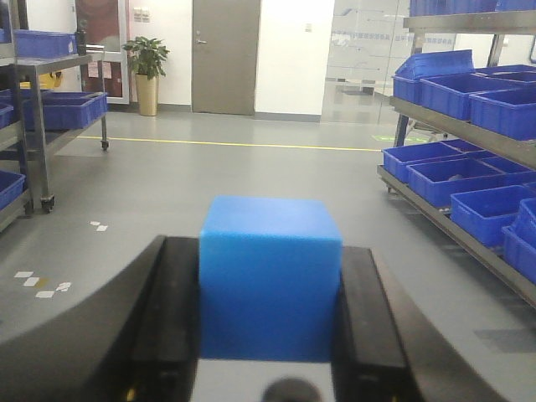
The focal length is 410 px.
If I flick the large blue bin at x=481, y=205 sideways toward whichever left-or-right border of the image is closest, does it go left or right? Right
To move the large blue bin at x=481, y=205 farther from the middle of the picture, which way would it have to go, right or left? Right
